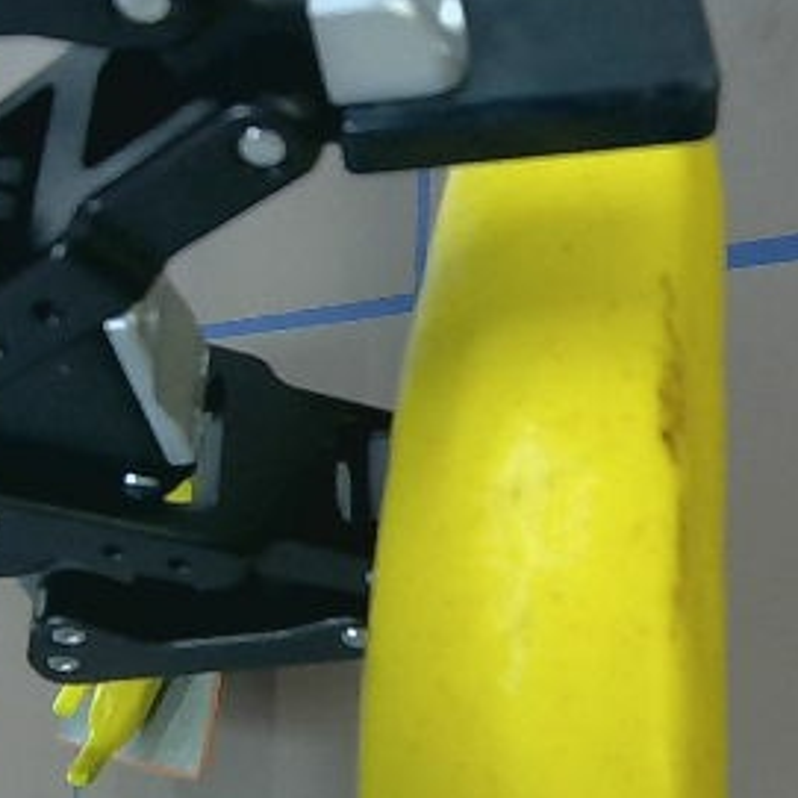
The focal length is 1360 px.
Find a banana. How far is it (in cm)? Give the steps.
Position in the image: (549, 681)
Opposite edges: (372, 621), (723, 618)
Size in the image = √((723 − 372)² + (621 − 618)²) = 351 px
Physical size ≈ 3.9 cm
Depth = focal length × physical size / size in the image = 1360 × 3.9 / 351 = 15.1 cm
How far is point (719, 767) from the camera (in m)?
0.148
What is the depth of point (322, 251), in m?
0.779
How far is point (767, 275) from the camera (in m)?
0.520
